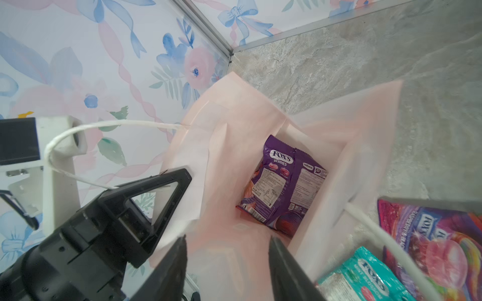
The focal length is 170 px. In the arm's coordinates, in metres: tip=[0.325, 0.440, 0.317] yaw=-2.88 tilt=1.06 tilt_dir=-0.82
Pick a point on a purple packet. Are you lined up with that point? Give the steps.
Purple packet: at (282, 182)
Going straight down, the gripper lands at: (332, 233)
Gap right in the image: about -0.021 m
Gap up in the image: about 0.062 m
Image right, in the arm's axes = (cos(yaw), sin(yaw)) = (cos(-2.88), sin(-2.88)) = (-0.966, -0.259)
Image up, in the arm's axes = (-sin(yaw), cos(yaw)) = (0.259, -0.966)
Move = gap right * image right + gap up * image up = -0.021 * (-0.966, -0.259) + 0.062 * (0.259, -0.966) = (0.036, -0.054) m
New position = tip + move = (0.325, 0.440) + (0.036, -0.054) = (0.361, 0.386) m
Distance to move = sqrt(0.036^2 + (-0.054)^2) = 0.065 m
Lined up (within 0.02 m)? 0.065 >= 0.02, so no
